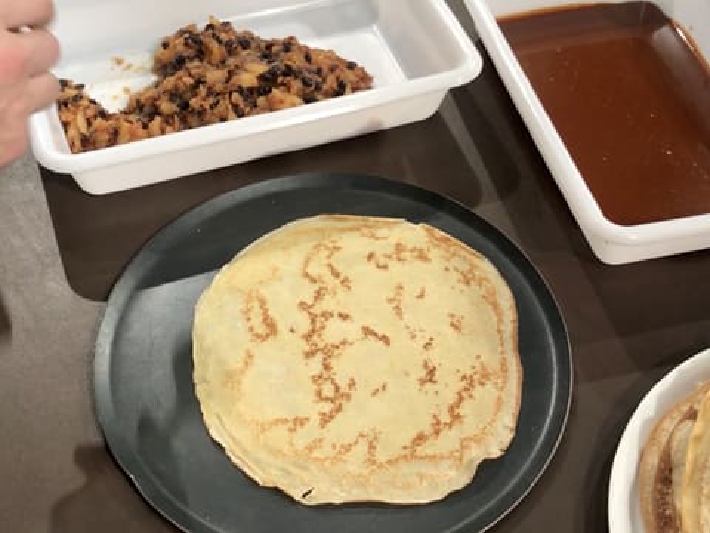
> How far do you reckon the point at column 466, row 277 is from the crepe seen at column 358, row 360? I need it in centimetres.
~9.7 cm.
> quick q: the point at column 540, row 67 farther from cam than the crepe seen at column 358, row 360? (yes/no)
Yes.
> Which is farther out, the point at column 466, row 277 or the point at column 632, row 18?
The point at column 632, row 18.
